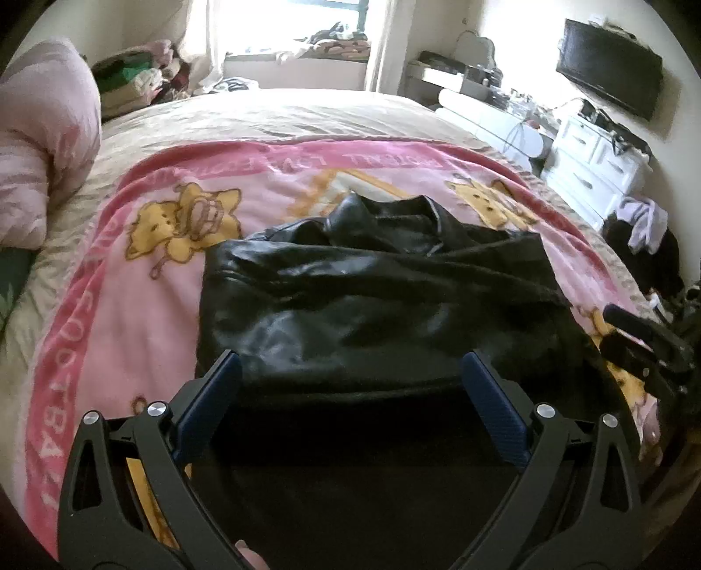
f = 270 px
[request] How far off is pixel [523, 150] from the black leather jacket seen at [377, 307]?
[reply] 65.3 in.
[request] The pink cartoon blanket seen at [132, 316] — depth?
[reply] 8.8 in.
